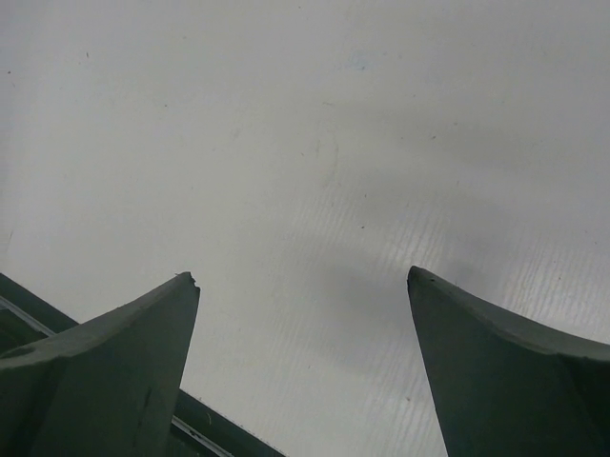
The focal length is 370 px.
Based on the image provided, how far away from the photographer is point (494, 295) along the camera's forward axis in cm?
23.5

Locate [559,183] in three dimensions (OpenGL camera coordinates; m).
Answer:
(0.155, 0.031, -0.226)

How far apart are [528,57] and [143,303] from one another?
267 millimetres

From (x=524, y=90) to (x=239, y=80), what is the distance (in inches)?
8.66

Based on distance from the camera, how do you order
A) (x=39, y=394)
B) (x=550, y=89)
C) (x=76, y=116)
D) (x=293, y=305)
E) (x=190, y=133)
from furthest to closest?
(x=76, y=116) → (x=190, y=133) → (x=293, y=305) → (x=550, y=89) → (x=39, y=394)

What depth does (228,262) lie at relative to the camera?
0.313 m

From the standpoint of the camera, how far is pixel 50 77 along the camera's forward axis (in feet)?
1.398

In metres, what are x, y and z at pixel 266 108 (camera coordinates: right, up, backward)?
(-0.033, 0.105, -0.310)

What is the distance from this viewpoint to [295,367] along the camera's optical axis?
283mm

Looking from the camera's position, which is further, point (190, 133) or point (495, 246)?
point (190, 133)

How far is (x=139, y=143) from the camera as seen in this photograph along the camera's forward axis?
36.3 cm

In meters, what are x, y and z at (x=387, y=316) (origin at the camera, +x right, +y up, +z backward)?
(0.057, -0.058, -0.259)

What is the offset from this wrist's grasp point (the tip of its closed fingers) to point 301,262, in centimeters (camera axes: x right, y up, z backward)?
(-0.2, -0.5, -13.8)

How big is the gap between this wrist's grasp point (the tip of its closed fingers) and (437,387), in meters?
0.062

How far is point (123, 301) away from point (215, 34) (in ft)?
0.868

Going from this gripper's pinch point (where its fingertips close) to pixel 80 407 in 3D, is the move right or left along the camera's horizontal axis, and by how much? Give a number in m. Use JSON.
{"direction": "left", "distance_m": 0.043}

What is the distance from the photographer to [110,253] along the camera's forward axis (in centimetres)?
36.7

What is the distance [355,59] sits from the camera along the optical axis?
28.2 centimetres

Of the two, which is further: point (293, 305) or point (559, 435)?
point (293, 305)

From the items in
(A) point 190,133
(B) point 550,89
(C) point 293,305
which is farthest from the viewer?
(A) point 190,133

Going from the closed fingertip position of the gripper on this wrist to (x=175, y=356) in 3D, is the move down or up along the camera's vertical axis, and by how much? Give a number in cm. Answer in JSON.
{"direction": "down", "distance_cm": 2.3}

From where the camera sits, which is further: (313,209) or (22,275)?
(22,275)

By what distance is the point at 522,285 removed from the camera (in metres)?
0.229

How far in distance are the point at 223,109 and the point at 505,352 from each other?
1.002ft

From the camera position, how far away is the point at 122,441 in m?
0.088

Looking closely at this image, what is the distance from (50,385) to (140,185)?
324 millimetres

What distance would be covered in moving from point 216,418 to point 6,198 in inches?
14.59
